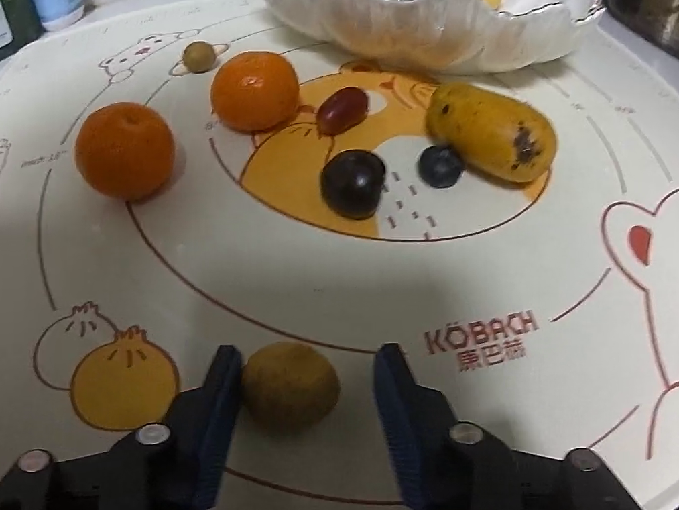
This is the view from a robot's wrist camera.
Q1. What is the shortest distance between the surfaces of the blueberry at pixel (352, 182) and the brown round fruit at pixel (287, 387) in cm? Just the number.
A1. 6

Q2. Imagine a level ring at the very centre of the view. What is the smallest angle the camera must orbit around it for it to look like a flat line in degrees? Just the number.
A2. 53

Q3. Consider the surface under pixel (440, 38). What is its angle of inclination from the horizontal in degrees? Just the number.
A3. 64

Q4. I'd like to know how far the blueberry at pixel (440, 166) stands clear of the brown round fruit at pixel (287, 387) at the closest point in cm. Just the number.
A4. 10

